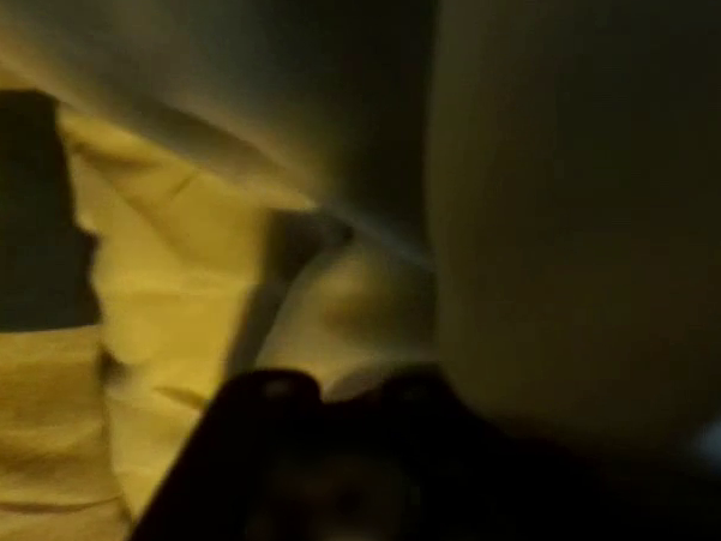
How far off is the point at (712, 275) from whoever took this picture (centimeters)?

8.7 centimeters

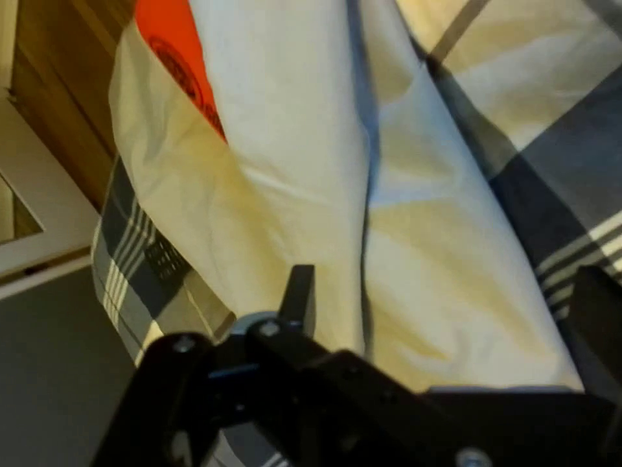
How far off is the point at (70, 416) from whoever took this picture (centimeters)?

165.0 centimeters

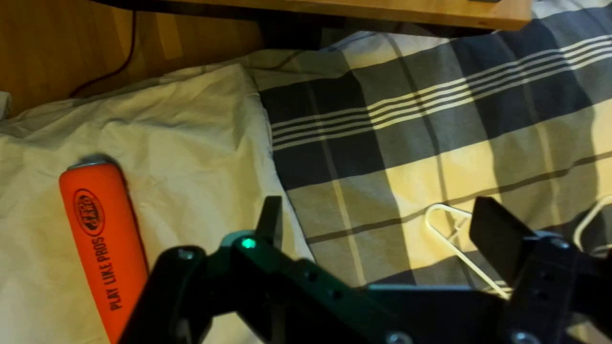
How far off is the point at (112, 196) from whoever took this picture (centimeters)?

47.6 centimeters

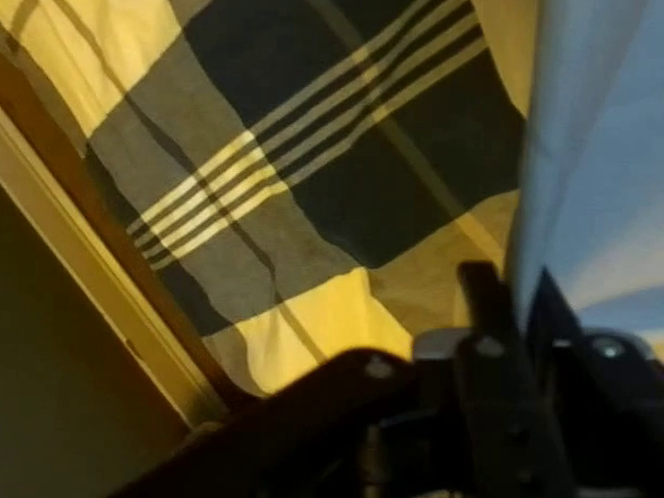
How far off is the point at (296, 317) from whoever took this picture (centimeters)?

49.0 centimeters

